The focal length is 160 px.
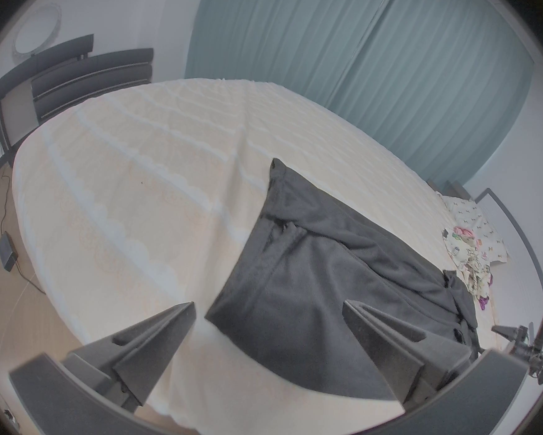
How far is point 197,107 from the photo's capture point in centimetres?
30.0

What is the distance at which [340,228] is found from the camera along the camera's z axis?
0.19 meters

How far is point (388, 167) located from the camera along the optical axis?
0.57 meters

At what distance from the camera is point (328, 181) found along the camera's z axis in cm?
26.4

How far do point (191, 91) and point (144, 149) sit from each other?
346mm

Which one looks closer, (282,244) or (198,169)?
(282,244)

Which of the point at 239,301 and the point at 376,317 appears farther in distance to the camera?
the point at 239,301

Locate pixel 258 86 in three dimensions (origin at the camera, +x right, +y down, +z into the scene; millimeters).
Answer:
(-62, -642, 668)

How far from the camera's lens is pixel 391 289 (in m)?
0.16

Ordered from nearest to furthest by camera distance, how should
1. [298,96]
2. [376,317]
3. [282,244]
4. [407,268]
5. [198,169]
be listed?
[376,317] → [282,244] → [198,169] → [407,268] → [298,96]

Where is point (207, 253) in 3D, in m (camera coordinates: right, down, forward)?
(-0.050, 0.028, 0.119)

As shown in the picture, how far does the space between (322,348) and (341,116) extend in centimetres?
172.9

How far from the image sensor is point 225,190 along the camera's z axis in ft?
0.54

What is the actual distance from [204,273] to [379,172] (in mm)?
555

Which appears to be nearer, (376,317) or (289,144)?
(376,317)

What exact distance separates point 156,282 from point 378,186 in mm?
459

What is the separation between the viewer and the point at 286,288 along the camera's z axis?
4.80 inches

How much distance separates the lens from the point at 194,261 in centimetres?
11.1

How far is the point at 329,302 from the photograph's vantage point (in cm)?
12.8

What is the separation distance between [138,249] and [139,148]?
14.3 centimetres

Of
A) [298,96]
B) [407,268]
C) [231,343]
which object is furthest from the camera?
[298,96]

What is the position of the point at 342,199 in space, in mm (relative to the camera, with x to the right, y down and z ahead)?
(114, -29, 247)

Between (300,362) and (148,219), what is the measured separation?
0.16 meters
